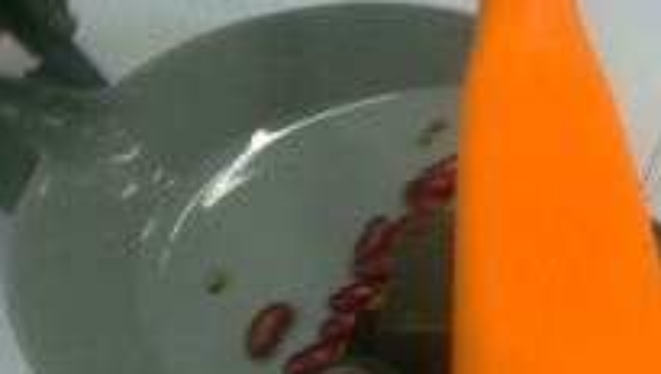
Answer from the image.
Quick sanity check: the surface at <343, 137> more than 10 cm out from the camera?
Yes
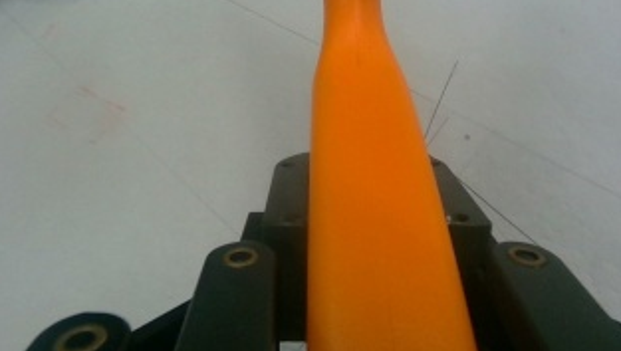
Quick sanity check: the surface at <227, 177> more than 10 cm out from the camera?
Yes
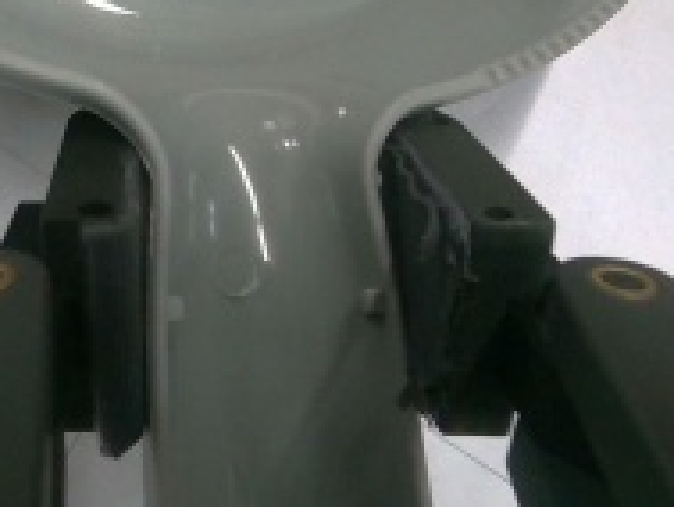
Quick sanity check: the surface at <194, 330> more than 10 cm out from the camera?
No
